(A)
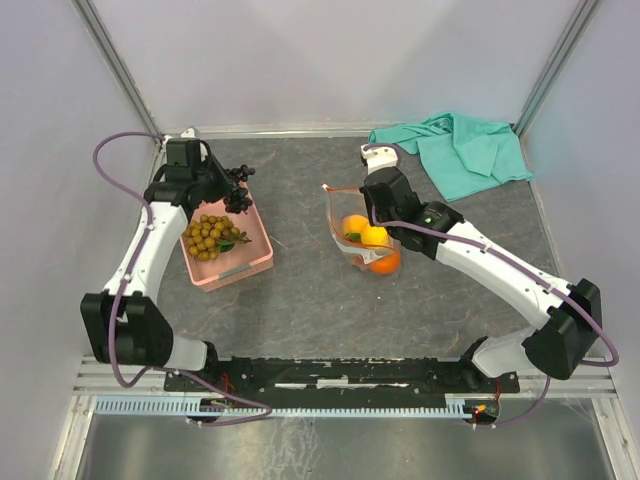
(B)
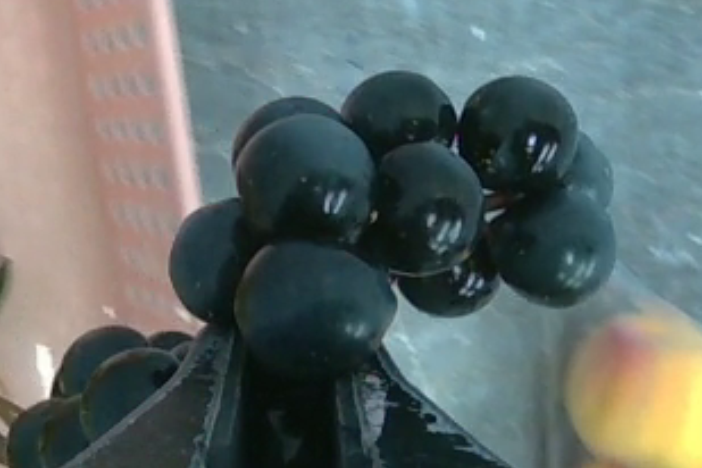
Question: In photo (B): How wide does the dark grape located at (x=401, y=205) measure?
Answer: Somewhere near 1.5 cm.

